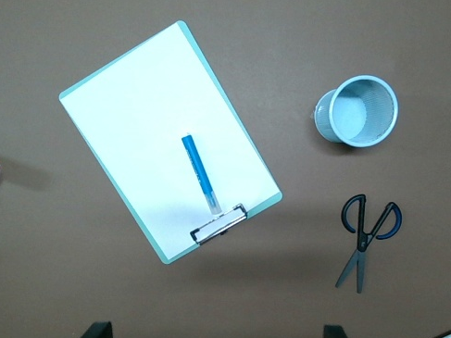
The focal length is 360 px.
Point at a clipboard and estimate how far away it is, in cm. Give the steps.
Location: (169, 137)
Edge pixels: (119, 57), (223, 231)
Apparent size = √((223 - 119)² + (231 - 57)²) = 203 px
True size ≈ 30.7 cm
Depth = focal length · true size / apparent size = 360 · 30.7 / 203 = 54.4 cm
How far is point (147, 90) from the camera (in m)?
0.54
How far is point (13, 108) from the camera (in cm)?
54.2
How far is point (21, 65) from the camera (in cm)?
53.3
